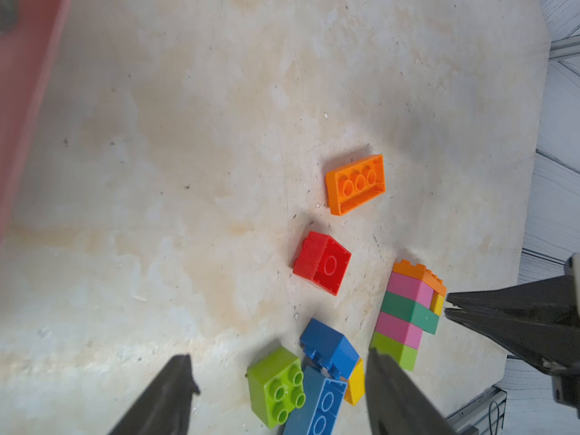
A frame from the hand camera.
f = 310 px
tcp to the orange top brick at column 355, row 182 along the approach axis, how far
15.7 centimeters
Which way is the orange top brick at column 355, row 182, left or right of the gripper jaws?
right
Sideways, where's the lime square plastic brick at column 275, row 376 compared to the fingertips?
right 0.2 centimeters
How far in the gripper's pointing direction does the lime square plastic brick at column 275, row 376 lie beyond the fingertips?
6.2 centimeters
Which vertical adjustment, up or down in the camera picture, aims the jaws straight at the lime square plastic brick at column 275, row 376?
down
